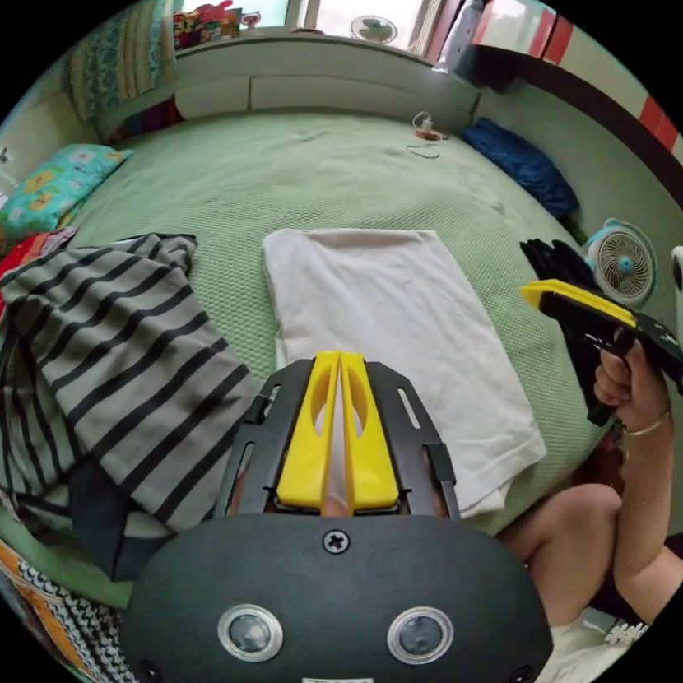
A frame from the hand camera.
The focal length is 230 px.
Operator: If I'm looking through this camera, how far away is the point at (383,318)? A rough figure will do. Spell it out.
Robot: Twenty-five centimetres.
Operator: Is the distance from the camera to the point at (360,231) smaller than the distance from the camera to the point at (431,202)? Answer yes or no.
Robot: Yes.
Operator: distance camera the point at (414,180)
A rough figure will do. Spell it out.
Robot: Forty-six centimetres.
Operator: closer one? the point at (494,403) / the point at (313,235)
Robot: The point at (494,403).
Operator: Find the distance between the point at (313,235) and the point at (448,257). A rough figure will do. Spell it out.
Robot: Twenty centimetres.
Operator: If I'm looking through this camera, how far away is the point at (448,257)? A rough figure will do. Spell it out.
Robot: Thirty-two centimetres.
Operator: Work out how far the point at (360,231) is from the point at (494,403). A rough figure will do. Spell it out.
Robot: Twenty-seven centimetres.
